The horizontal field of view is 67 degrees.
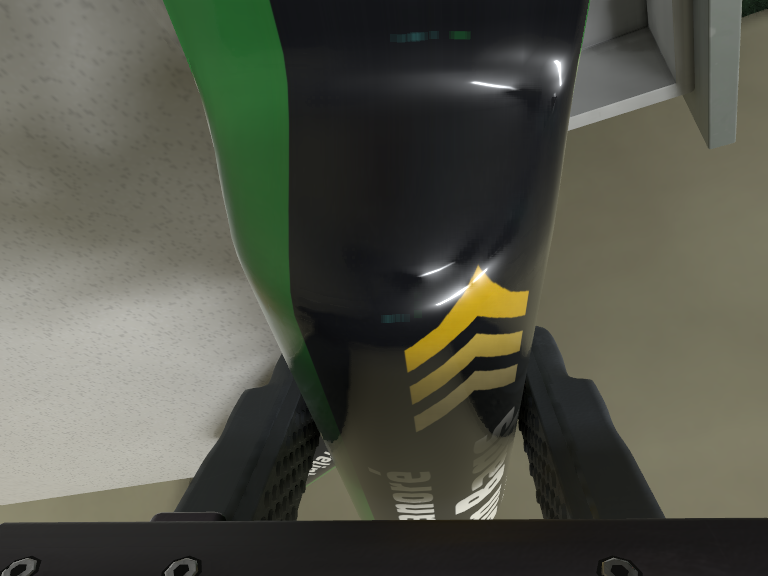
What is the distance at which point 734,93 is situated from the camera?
0.379m

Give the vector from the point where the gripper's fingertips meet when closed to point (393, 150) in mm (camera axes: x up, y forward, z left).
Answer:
(39, -87, 8)

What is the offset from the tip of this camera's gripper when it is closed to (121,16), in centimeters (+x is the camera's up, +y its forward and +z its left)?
(9.7, 0.0, 8.4)

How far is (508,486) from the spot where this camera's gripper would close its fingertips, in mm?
664

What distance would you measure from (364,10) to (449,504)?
0.106 meters

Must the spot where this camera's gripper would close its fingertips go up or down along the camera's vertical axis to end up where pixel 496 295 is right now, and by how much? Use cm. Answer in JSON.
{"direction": "up", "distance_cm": 2.0}

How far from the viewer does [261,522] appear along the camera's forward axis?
0.075 m

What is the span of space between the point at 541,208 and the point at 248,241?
0.131ft

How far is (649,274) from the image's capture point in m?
0.851

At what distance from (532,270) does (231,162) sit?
0.044m

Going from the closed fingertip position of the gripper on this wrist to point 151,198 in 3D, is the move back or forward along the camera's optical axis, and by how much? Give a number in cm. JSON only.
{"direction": "forward", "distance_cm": 5.7}

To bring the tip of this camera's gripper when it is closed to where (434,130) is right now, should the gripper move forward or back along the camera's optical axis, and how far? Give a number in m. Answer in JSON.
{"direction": "back", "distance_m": 0.087}

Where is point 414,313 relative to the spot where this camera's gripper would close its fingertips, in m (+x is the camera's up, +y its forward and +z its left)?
(0.018, -0.089, 0.006)

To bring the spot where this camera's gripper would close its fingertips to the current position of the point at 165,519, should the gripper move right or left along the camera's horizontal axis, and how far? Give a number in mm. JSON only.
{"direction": "left", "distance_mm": 44}

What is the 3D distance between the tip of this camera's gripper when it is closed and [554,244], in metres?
0.842

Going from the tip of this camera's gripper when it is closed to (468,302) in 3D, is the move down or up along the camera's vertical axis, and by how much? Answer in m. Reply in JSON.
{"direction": "up", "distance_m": 0.019}

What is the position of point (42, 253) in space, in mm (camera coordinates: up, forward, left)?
(15, 247, 147)

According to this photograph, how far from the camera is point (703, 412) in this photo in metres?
0.714

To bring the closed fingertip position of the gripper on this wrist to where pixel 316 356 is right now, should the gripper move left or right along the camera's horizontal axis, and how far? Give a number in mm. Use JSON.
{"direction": "left", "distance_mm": 20}

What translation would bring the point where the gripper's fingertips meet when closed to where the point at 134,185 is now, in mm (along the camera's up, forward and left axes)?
(59, 52, 102)
